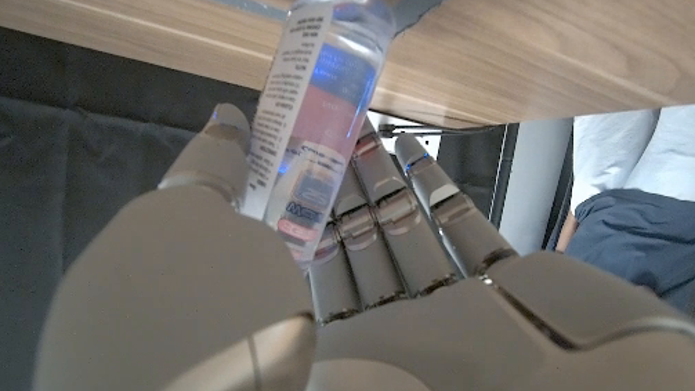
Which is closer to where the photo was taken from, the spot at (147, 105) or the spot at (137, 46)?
The spot at (137, 46)

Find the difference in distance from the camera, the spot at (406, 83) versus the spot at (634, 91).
3.0 inches

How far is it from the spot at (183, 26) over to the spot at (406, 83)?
7.6 inches

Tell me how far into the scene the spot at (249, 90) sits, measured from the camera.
17.8 inches

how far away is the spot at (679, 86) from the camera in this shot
7.8 inches

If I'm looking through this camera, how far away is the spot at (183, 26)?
10.2 inches

